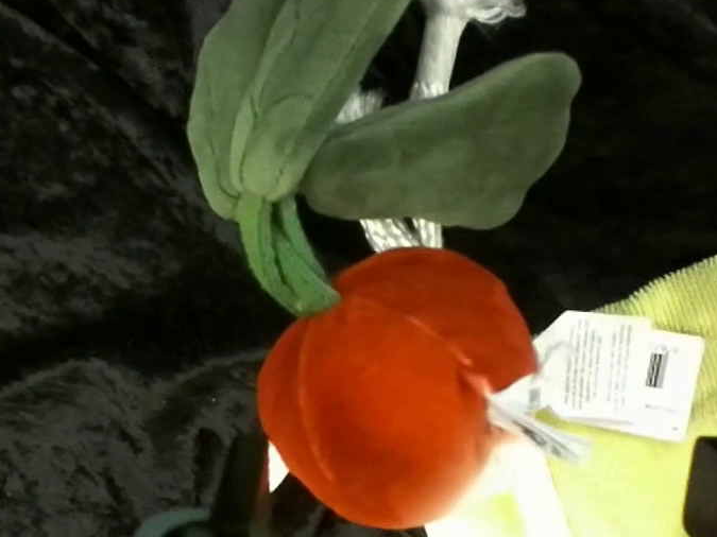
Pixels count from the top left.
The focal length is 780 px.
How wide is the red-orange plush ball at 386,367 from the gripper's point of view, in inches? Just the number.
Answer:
2.9
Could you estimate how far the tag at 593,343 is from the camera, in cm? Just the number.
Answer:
24.0
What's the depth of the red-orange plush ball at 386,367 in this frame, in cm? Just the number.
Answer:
18.7
